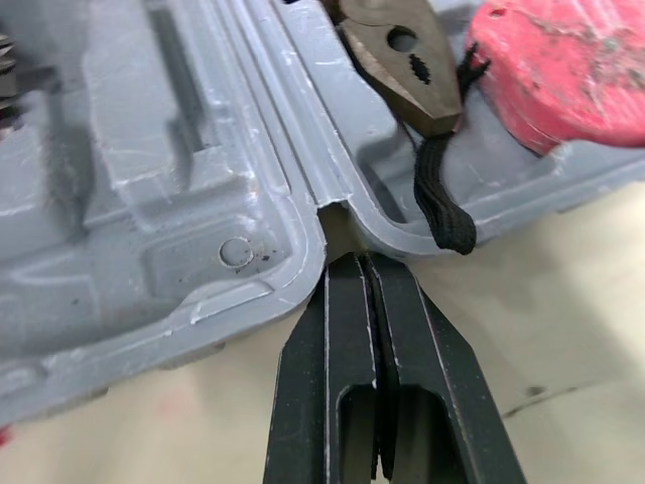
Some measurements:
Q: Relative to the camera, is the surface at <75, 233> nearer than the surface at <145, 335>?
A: No
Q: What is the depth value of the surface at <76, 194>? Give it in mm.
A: Approximately 96mm
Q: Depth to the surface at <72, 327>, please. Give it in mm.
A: Approximately 87mm
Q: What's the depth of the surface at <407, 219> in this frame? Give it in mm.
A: Approximately 98mm
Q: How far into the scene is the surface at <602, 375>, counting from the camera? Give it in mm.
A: Approximately 94mm
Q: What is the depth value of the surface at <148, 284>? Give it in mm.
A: Approximately 91mm
